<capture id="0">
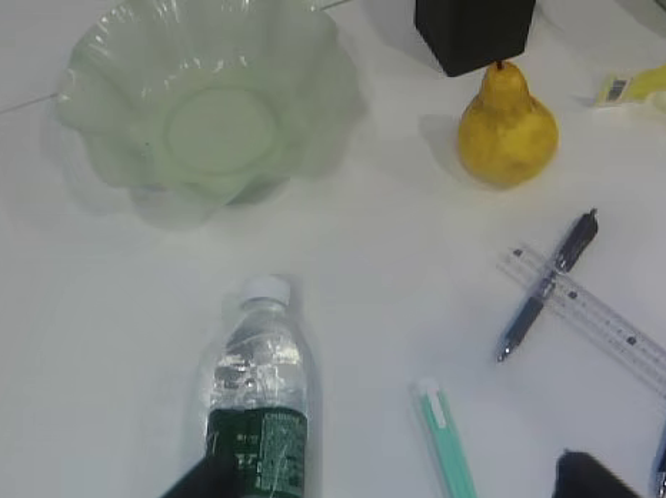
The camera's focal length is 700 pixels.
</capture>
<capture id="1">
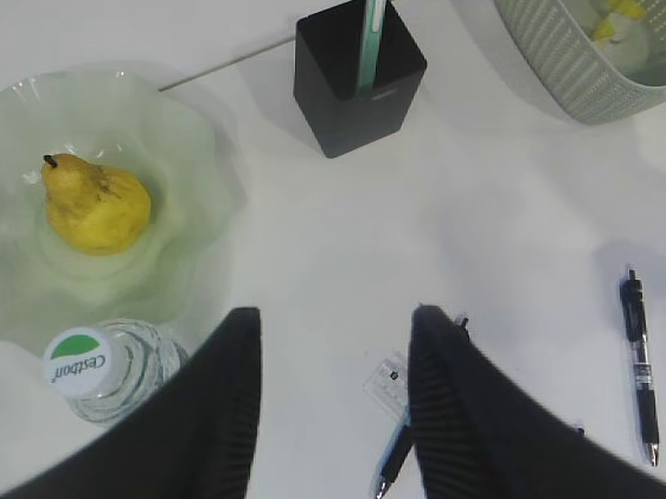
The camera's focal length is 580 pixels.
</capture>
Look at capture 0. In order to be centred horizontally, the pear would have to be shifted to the left.
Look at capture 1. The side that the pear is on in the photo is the left.
